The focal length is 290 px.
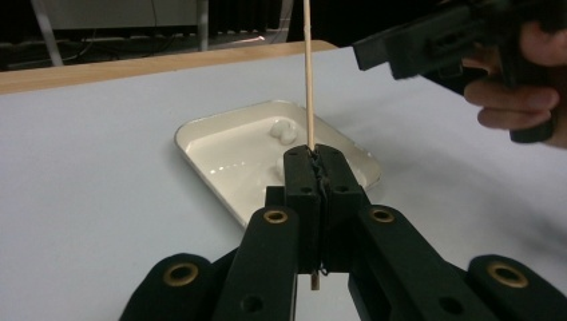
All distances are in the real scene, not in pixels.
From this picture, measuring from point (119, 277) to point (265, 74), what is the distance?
0.33m

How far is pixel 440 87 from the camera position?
510 millimetres

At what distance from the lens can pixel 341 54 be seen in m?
0.56

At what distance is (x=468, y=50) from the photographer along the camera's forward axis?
143mm

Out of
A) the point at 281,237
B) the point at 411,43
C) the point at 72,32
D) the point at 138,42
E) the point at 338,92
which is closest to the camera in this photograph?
the point at 281,237

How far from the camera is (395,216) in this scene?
0.07 m

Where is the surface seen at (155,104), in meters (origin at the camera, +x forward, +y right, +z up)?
(0.319, -0.141, 0.062)

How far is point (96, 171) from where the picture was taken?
23.3 cm

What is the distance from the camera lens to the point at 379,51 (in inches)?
9.57

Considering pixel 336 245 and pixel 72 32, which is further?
pixel 72 32

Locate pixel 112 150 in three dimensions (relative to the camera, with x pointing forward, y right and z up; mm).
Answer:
(254, -150, 9)

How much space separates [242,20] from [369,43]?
2317mm

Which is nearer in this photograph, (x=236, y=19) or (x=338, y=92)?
(x=338, y=92)

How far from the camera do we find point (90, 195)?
0.701 feet

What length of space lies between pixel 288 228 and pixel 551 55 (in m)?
0.20

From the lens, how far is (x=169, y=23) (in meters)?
1.60

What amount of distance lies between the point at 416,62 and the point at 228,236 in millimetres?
162
